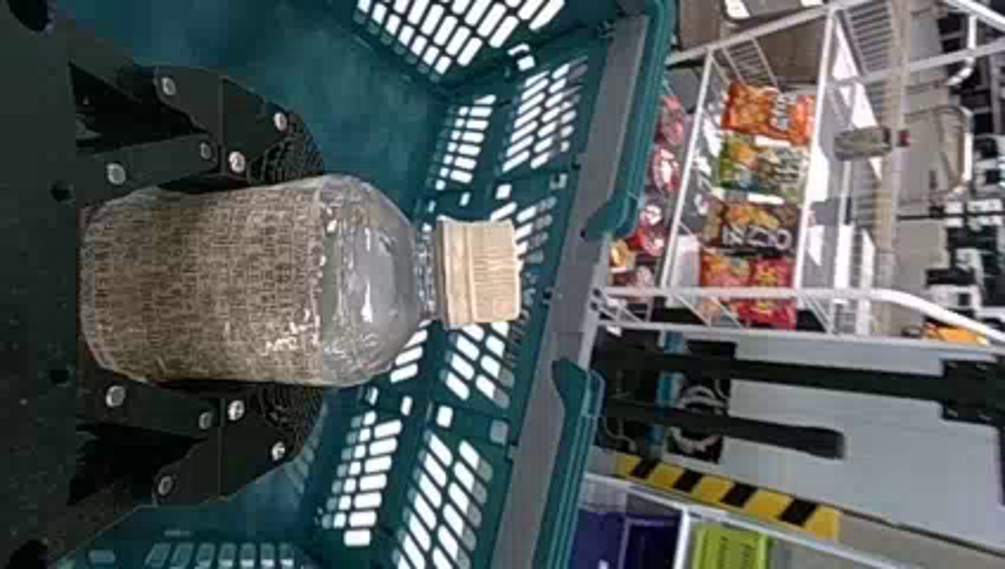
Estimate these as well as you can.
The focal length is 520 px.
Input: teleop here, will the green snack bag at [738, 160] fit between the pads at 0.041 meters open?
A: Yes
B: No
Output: B
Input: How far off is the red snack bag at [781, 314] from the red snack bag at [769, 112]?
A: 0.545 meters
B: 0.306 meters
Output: A
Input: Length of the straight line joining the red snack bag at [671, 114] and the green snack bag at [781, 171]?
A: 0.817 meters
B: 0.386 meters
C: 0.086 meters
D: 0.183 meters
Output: B
